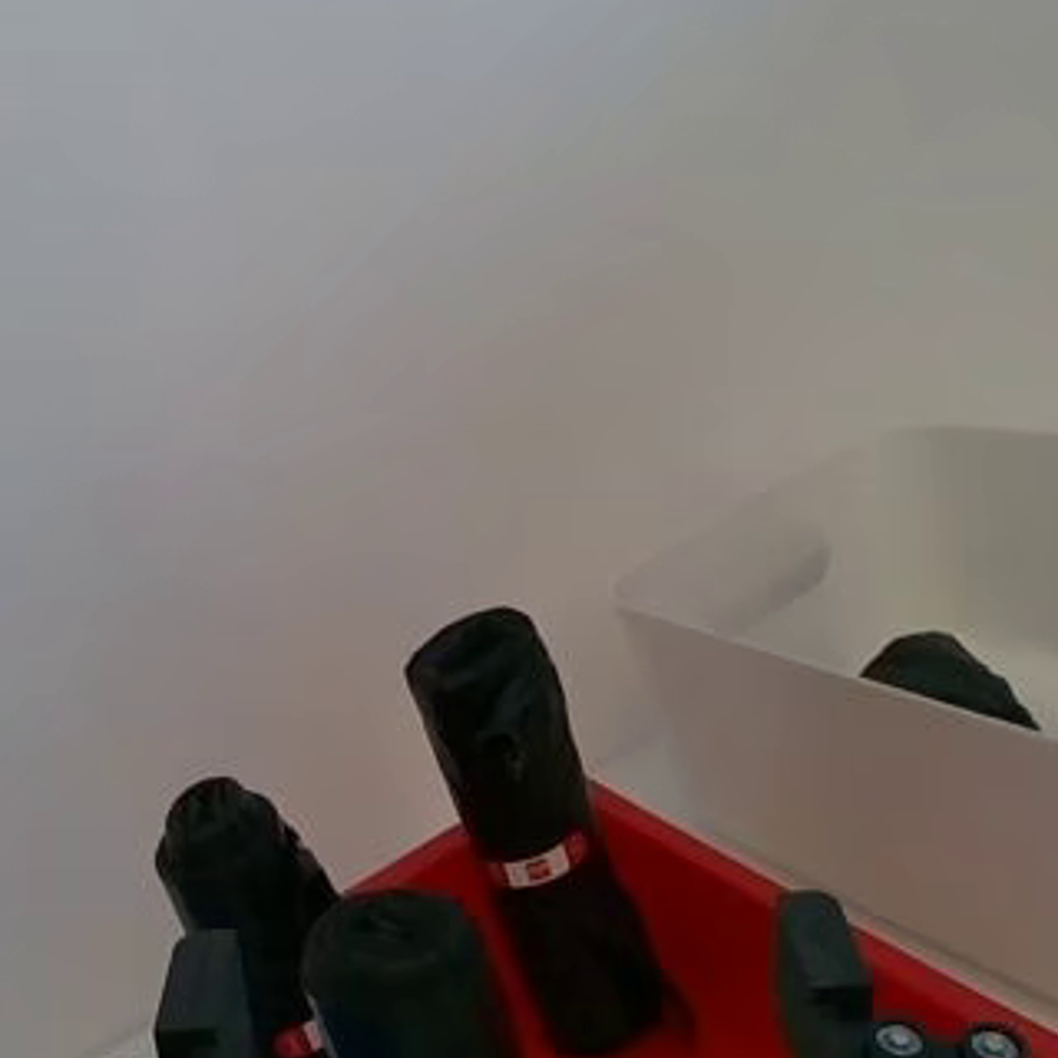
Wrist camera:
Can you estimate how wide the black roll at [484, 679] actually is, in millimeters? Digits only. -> 38
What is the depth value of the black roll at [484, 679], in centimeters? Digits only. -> 39.4
